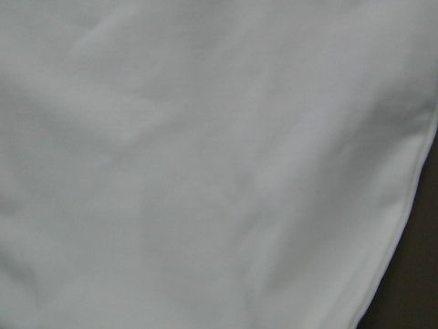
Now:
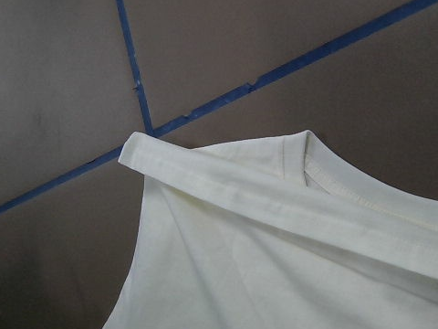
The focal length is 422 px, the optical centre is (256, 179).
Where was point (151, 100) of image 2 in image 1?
out of view
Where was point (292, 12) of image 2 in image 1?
out of view
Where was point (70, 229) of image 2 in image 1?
out of view
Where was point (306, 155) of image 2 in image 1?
out of view
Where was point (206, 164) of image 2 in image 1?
out of view
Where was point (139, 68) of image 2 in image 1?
out of view
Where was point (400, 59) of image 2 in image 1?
out of view
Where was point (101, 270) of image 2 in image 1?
out of view
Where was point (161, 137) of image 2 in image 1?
out of view
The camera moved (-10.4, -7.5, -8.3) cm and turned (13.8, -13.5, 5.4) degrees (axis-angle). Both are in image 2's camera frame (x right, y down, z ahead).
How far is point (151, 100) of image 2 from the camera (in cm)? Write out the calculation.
Match in image 1: out of view, so can't triangulate
Estimated depth ≈ 44.0 cm
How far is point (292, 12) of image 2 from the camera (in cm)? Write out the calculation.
Match in image 1: out of view, so can't triangulate
Estimated depth ≈ 36.2 cm
